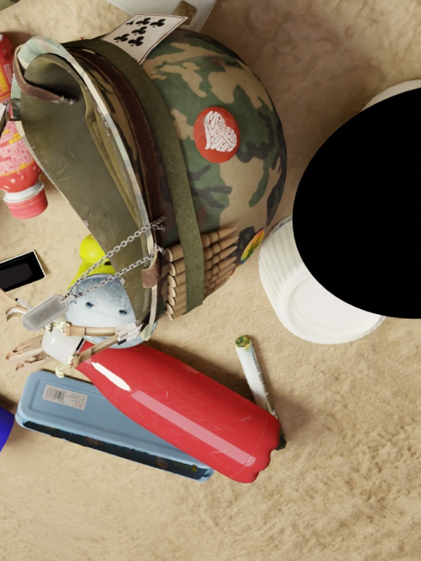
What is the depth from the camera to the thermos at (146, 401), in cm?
67.8
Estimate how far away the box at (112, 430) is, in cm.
72.9
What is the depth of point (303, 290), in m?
0.55
